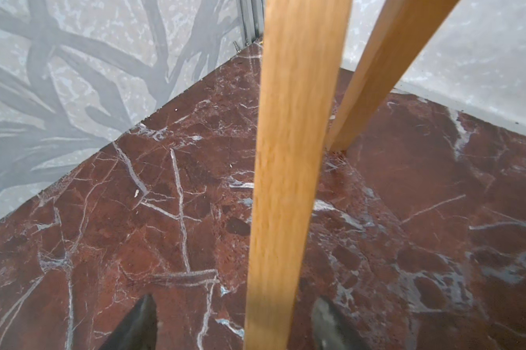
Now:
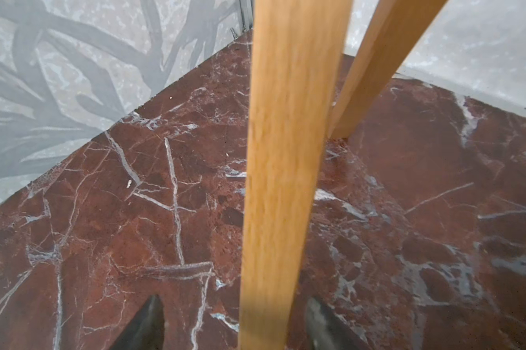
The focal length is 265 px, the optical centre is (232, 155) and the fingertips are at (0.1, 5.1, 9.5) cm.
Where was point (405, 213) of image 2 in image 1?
[400, 223]
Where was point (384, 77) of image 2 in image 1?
[382, 91]
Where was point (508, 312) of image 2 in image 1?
[497, 319]
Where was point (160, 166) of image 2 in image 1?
[166, 176]
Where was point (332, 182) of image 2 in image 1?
[331, 194]
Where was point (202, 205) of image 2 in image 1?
[207, 214]
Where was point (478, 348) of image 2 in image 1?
out of view
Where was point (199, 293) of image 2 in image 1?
[204, 300]
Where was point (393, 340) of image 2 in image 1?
[389, 345]
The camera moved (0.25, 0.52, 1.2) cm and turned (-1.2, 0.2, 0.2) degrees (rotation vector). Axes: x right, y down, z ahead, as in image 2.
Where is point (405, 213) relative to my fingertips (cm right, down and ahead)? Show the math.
Match in image 1: (400, 223)
Lens distortion: small
With the camera's turn undone = (400, 223) rotated by (1.2, -0.2, -0.2) degrees = (398, 216)
Parallax in x = 398 - 405 = -7 px, too small to triangulate
Depth by eye ~ 20.2 cm
Right of the camera ~ 13.2 cm
Down from the camera ~ 4.1 cm
From the fingertips = (right, down, depth) - fingertips = (13.2, 4.1, 20.2) - (0.1, 5.1, 9.5) = (13.1, -1.0, 10.7) cm
Between the fingers? no
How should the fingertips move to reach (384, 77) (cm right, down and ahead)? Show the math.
Match in image 1: (382, 91)
Lens distortion: small, but non-square pixels can throw off triangulation
Depth by eye ~ 14.4 cm
Right of the camera ~ 8.3 cm
Down from the camera ~ -4.0 cm
From the fingertips = (right, down, depth) - fingertips = (8.3, -4.0, 14.4) - (0.1, 5.1, 9.5) = (8.2, -9.1, 4.9) cm
Between the fingers? no
